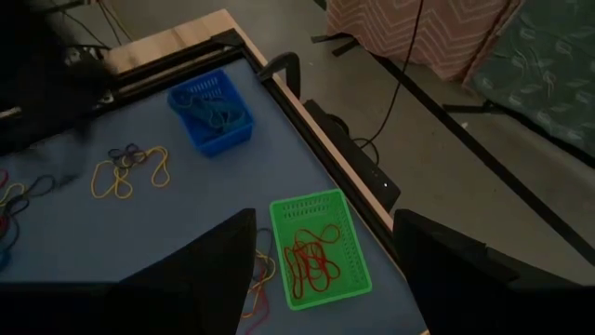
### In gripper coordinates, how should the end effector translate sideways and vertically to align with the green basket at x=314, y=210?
Move 13 mm right and 179 mm down.

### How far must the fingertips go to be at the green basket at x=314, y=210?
That's about 381 mm.

